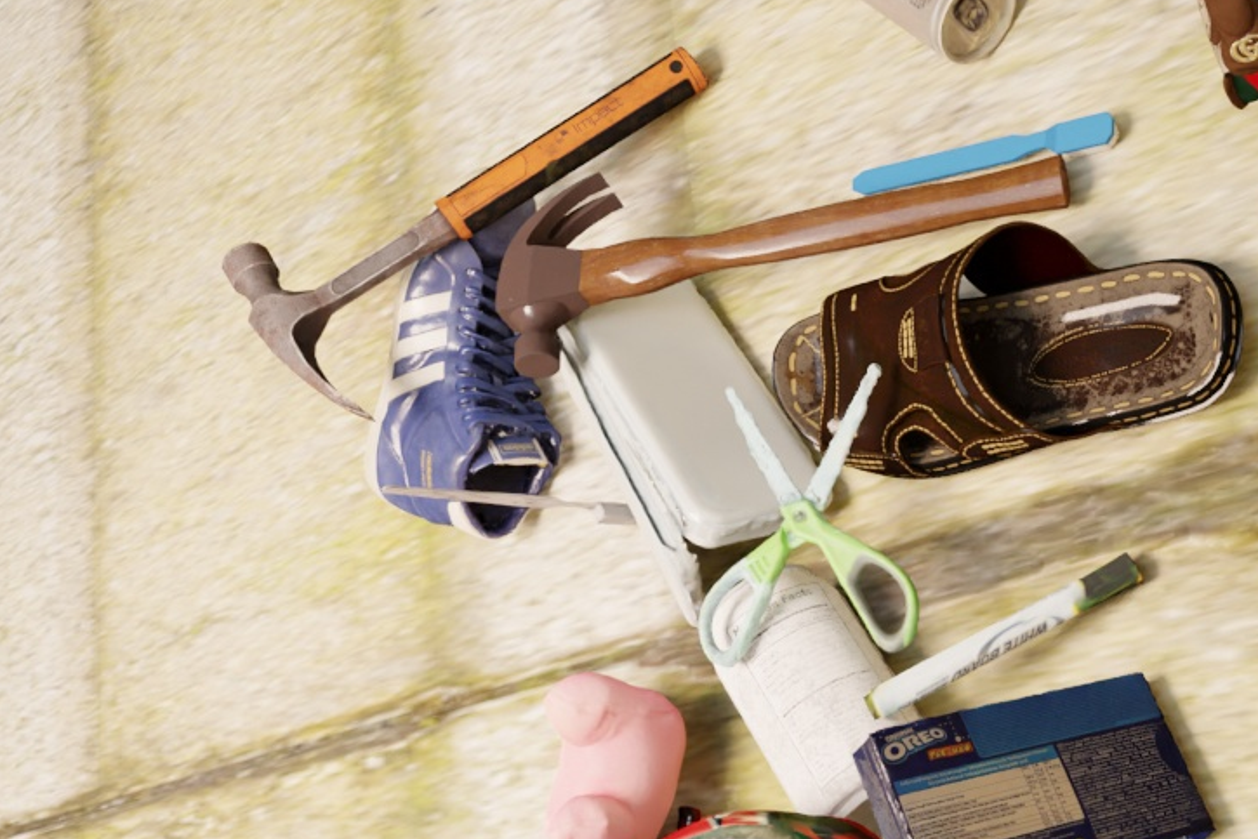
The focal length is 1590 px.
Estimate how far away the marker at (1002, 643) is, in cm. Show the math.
Edges: (868, 708), (1139, 564)
Real span parallel to the image plane: about 14.8 cm
Span in pixels = sqrt((1139 - 868)^2 + (708 - 564)^2) = 307 px
Depth = focal length * real span / span in pixels = 1590 * 14.8 / 307 = 76.7 cm
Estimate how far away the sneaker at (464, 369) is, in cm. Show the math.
Edges: (504, 216), (502, 537)
Real span parallel to the image plane: about 20.3 cm
Span in pixels = sqrt((504 - 502)^2 + (537 - 216)^2) = 321 px
Depth = focal length * real span / span in pixels = 1590 * 20.3 / 321 = 100.6 cm
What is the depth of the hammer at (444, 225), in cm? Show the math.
Edges: (235, 290), (708, 75)
Real span parallel to the image plane: about 31.7 cm
Span in pixels = sqrt((708 - 235)^2 + (290 - 75)^2) = 520 px
Depth = focal length * real span / span in pixels = 1590 * 31.7 / 520 = 96.9 cm
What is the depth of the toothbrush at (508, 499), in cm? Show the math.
Edges: (381, 489), (632, 515)
Real span parallel to the image plane: about 14.3 cm
Span in pixels = sqrt((632 - 381)^2 + (515 - 489)^2) = 252 px
Depth = focal length * real span / span in pixels = 1590 * 14.3 / 252 = 90.2 cm
